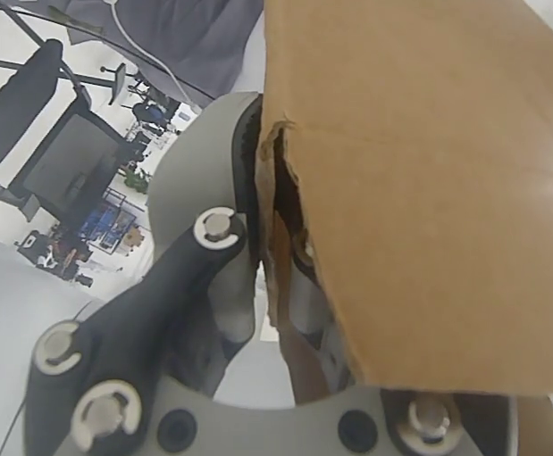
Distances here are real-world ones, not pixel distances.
How far is pixel column 382, row 403 to pixel column 315, row 79?
=> ~2.4 inches.
Report the depth value at the carton located at column 470, row 202.
=> ~3.2 inches.
Find the depth of pixel column 297, row 114.
=> ~3.3 inches.
Report the depth value at pixel column 382, row 403.
=> ~2.7 inches.
Please estimate how far pixel column 401, row 87 lies from the carton located at column 470, row 202.
=> ~1.1 inches.
What's the distance to pixel column 289, row 67 from the camera position?
=> ~3.5 inches.
Relative to the camera, is pixel column 31, row 80 farther off than pixel column 401, row 87? Return a boolean.
=> True
